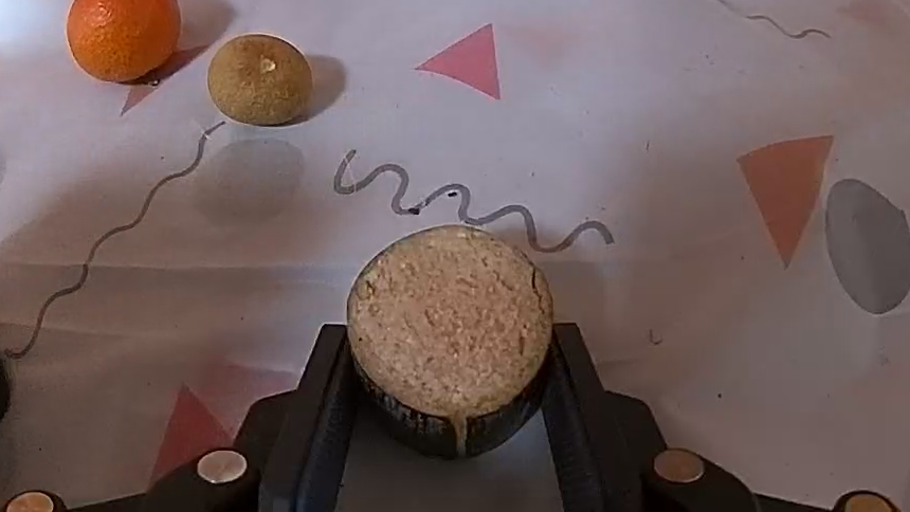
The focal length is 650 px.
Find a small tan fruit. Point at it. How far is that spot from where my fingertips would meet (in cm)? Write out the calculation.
Where the fingertips would meet: pixel (451, 346), depth ≈ 12.9 cm
Small tan fruit: pixel (258, 77), depth ≈ 16.8 cm
Ahead = object depth - fingertip depth = 16.8 - 12.9 = 3.9 cm
Right of the fingertips ≈ -5.1 cm
Down from the fingertips ≈ -6.0 cm
Straight-line distance = sqrt(ahead^2 + right^2 + down^2) = sqrt(3.9^2 + (-5.1)^2 + (-6.0)^2) = 8.8 cm
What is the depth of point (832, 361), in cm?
11.3
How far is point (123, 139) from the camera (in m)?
0.179
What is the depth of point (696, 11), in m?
0.196
